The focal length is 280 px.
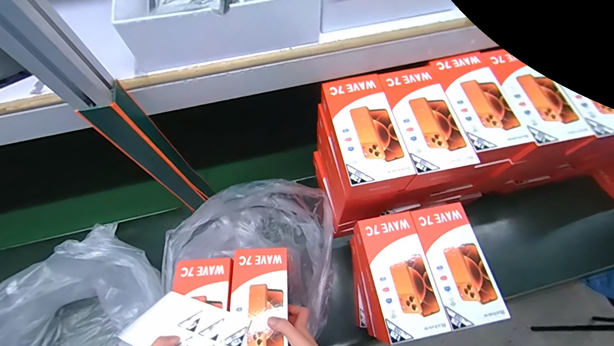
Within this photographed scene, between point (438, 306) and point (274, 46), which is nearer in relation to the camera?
point (274, 46)

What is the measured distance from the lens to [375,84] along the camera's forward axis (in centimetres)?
45.0

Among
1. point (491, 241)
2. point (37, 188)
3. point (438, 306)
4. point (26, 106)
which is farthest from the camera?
point (37, 188)

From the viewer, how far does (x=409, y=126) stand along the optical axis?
16.45 inches

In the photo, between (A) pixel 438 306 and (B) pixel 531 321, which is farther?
(B) pixel 531 321

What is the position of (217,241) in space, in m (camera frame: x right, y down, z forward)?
(-0.193, 0.148, 0.612)

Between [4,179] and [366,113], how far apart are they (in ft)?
3.317

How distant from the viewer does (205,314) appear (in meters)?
0.444

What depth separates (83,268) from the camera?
0.509 meters

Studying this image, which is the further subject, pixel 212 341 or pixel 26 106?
pixel 212 341

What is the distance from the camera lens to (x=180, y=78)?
370mm

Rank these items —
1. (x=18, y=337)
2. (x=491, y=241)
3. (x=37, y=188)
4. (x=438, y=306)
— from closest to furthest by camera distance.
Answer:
(x=438, y=306) → (x=18, y=337) → (x=491, y=241) → (x=37, y=188)

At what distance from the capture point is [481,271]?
44.7cm

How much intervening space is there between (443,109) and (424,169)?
11.2 centimetres

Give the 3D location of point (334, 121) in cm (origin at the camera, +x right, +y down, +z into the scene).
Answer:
(4.1, -7.6, 42.1)

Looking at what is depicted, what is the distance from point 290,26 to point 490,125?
0.321 m

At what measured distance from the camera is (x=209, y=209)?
585 millimetres

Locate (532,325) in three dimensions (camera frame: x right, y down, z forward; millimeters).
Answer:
(1087, 736, 1368)

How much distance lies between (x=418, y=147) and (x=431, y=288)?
0.218 metres

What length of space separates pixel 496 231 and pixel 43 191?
1.320 metres

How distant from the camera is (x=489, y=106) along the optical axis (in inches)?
17.08

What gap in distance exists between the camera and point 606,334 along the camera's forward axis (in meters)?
1.345

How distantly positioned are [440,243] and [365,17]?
36.3cm
